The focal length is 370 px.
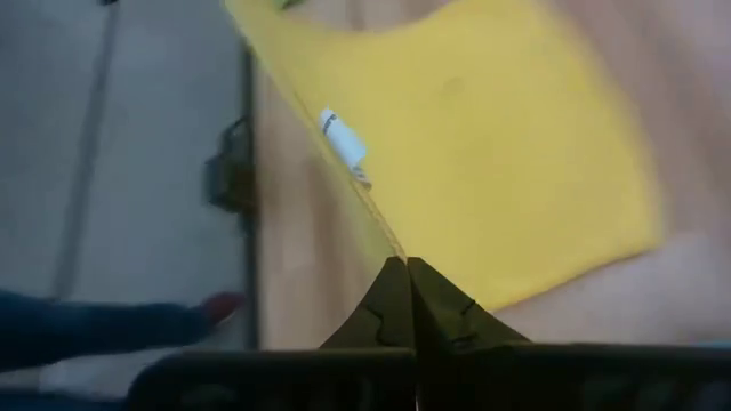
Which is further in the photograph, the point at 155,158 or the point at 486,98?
the point at 155,158

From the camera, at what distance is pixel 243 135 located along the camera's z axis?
41.9 cm

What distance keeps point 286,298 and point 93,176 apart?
1.934 metres

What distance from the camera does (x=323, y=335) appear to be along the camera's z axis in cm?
31.4

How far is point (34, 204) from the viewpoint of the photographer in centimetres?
159.3

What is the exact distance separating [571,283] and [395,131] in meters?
0.192

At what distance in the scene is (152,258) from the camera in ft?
4.969

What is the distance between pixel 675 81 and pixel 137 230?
1.806 metres

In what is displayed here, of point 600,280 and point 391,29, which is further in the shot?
point 391,29

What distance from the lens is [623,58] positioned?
1.006 ft

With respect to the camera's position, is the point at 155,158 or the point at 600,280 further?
the point at 155,158

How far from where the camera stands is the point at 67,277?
1.593m

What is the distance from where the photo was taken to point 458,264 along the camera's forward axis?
0.965 feet

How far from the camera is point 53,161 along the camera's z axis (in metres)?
1.673

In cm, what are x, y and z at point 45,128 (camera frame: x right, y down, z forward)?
(-146.3, -35.9, 167.4)

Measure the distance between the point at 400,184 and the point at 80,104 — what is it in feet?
6.917

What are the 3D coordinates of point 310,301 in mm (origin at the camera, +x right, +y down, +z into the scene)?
(-49, 84, 328)
